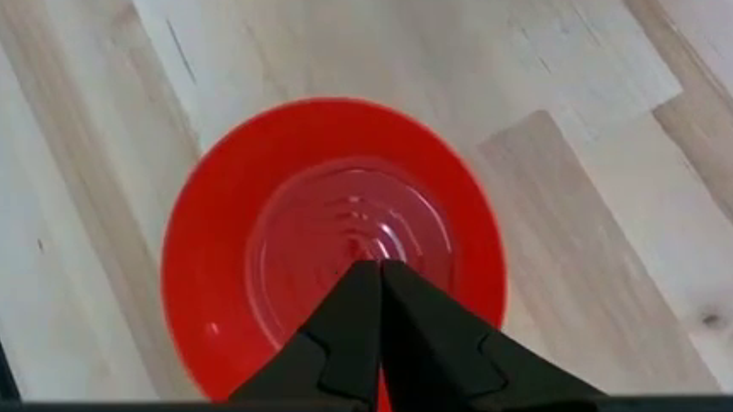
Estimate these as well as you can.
In this image, the depth of the spot at pixel (256, 104) is roughly 24 centimetres.
The distance of the spot at pixel (246, 4) from the spot at pixel (104, 290) is about 15 centimetres.
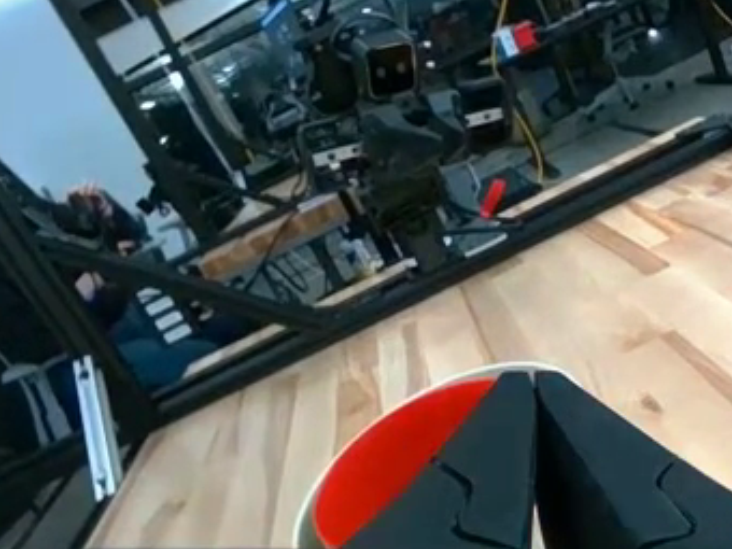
In this image, the depth of the spot at pixel (128, 423) is roughly 79 centimetres.
The distance of the spot at pixel (679, 395) from the spot at pixel (97, 291) is about 64 centimetres.
